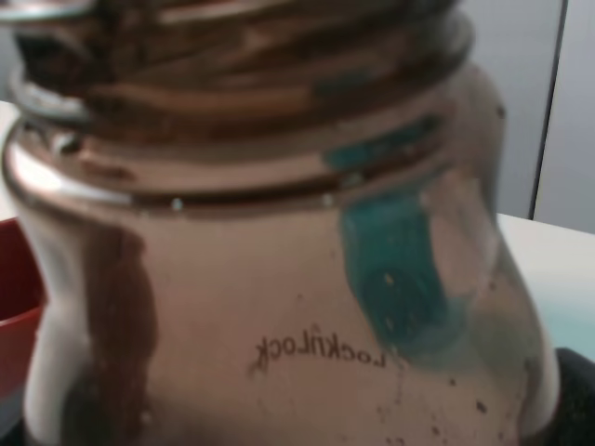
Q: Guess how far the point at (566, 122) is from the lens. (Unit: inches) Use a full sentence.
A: The scene depth at the point at (566, 122) is 18.7 inches.
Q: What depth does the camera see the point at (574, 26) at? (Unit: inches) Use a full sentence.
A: The camera is separated from the point at (574, 26) by 17.3 inches.
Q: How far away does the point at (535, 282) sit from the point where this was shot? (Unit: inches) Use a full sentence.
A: The scene depth at the point at (535, 282) is 13.6 inches.
